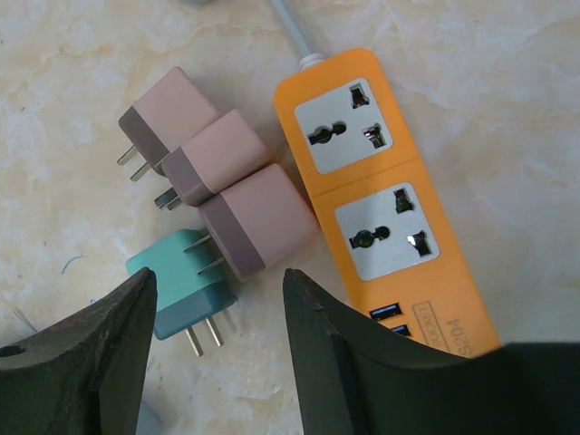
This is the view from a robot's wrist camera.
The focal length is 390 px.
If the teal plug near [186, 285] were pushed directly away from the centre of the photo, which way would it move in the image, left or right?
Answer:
left
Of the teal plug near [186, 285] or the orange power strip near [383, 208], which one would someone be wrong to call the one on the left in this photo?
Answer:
the orange power strip
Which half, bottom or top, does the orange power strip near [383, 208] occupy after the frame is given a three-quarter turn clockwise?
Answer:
top
